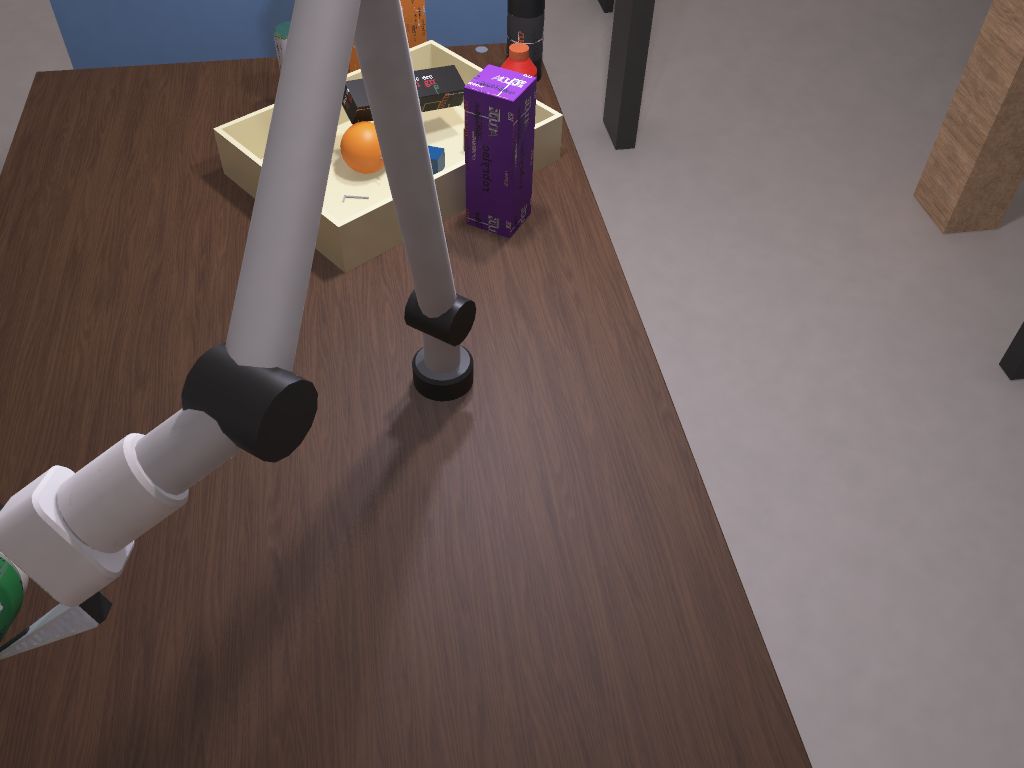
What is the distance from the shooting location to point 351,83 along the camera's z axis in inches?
51.86

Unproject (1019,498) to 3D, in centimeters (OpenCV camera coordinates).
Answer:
(109.9, 24.8, 200.8)

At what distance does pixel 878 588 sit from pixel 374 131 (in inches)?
51.73

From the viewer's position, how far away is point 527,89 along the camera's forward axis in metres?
1.148

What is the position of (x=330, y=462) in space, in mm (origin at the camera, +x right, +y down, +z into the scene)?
(-197, 85, 1007)

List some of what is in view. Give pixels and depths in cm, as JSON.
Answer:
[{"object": "box", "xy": [499, 149], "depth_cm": 118.1}]

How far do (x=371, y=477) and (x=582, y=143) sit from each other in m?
2.129

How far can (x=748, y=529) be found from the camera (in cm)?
193.8

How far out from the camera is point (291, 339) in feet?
1.835

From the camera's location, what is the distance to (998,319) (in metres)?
2.395

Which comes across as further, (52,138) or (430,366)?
(52,138)

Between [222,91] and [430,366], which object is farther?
[222,91]

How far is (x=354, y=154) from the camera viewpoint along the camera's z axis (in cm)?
131.9

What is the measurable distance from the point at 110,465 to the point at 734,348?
1.932 metres

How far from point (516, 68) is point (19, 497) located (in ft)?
3.450

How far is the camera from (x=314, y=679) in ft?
2.754

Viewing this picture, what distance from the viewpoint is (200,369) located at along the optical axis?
54.2 cm

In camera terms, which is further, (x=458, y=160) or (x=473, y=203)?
(x=458, y=160)
